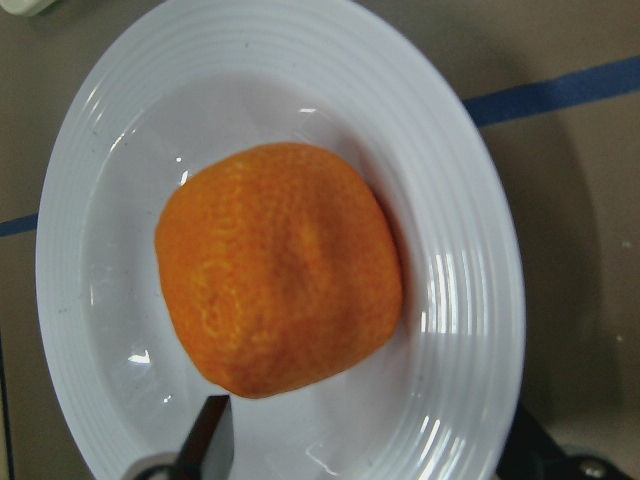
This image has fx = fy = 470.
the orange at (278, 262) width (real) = 6.6 centimetres
